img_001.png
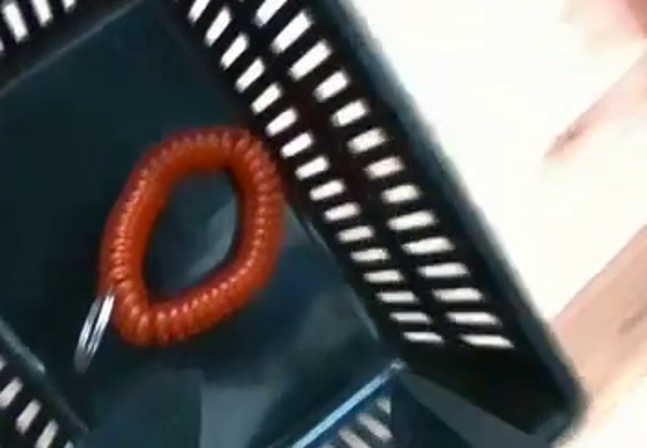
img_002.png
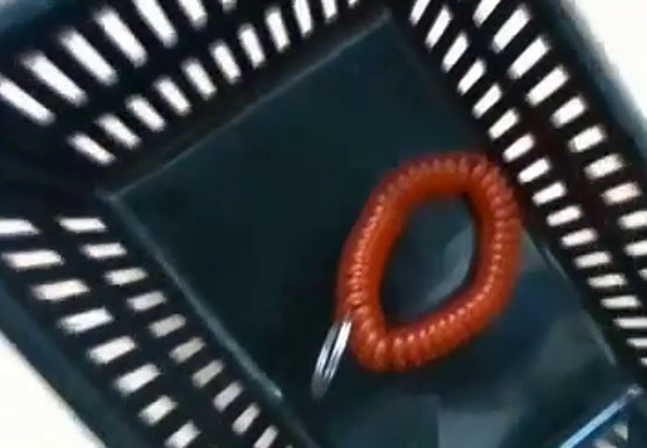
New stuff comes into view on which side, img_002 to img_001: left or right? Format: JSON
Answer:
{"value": "right"}
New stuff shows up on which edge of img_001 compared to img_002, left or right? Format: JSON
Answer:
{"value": "right"}
